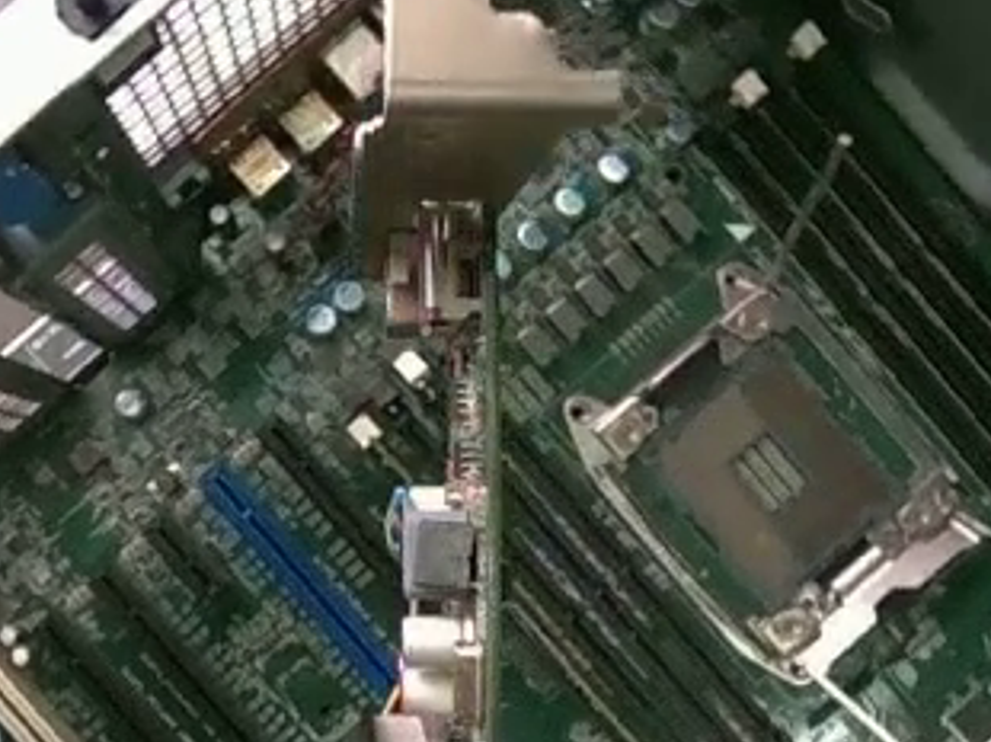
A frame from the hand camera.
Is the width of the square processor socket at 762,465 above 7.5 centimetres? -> No.
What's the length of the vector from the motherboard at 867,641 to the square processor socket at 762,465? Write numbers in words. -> Six centimetres.
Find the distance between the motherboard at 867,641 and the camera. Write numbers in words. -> Thirty-five centimetres.
